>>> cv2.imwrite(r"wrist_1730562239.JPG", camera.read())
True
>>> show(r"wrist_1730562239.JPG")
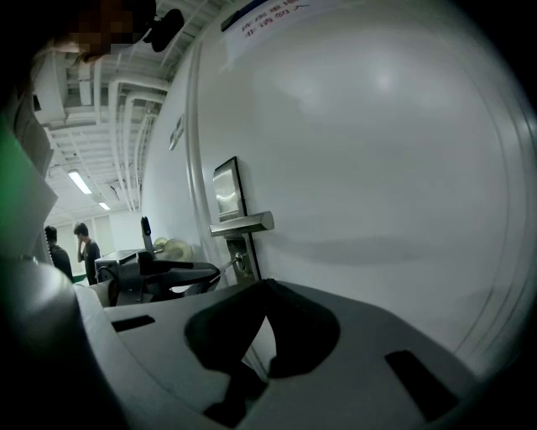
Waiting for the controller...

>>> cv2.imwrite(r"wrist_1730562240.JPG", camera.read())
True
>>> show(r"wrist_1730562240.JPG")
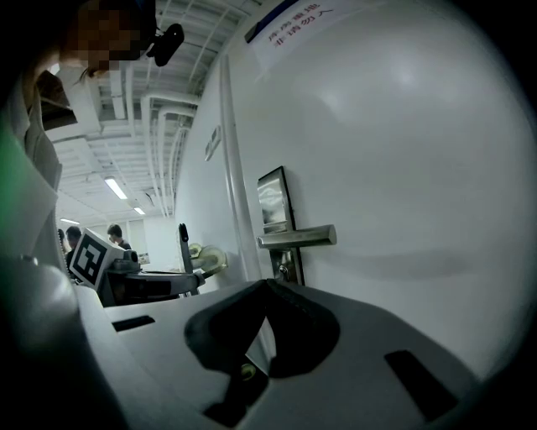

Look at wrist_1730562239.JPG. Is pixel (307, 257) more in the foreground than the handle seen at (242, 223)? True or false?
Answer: False.
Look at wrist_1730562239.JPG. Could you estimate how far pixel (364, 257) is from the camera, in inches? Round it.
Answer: 5 in.
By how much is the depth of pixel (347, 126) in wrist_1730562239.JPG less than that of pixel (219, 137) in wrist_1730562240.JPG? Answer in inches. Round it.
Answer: 14 in.
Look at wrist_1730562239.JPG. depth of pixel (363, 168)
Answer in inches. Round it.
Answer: 5 in.
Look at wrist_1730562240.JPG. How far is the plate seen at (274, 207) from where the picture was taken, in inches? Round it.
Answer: 9 in.
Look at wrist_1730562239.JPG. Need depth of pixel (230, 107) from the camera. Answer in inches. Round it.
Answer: 8 in.
